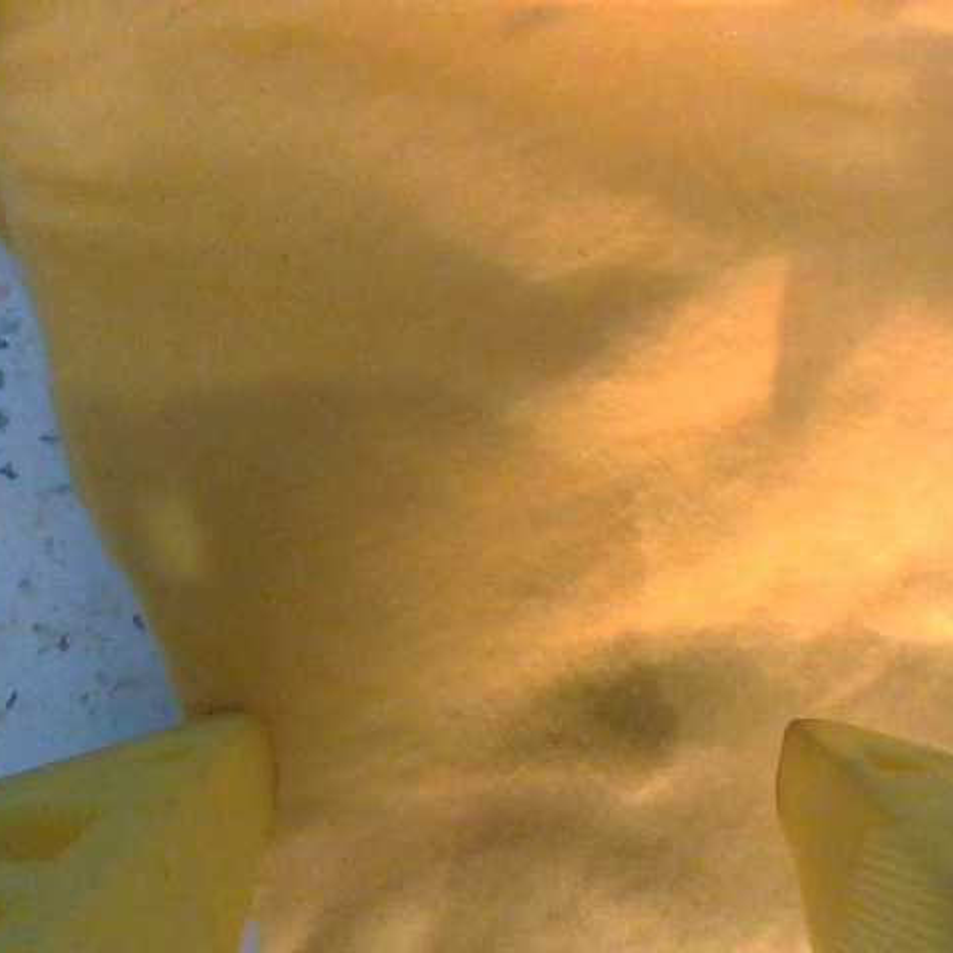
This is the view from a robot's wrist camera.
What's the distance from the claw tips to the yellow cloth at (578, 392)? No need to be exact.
about 2 inches
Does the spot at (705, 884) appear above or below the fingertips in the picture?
below
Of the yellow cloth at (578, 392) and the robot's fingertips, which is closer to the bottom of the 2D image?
the robot's fingertips
